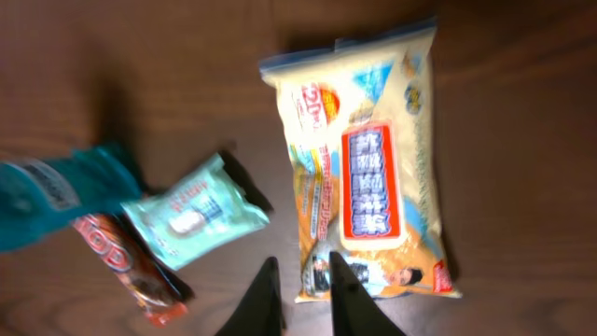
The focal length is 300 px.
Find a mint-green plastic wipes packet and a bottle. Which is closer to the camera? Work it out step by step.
Mint-green plastic wipes packet: at (187, 220), depth ≈ 28.1 cm
Bottle: at (54, 189), depth ≈ 24.5 cm
Compare the depths: 24.5 < 28.1
Answer: bottle
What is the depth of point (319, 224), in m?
0.246
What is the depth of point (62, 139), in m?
0.340
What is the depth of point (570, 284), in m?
0.244
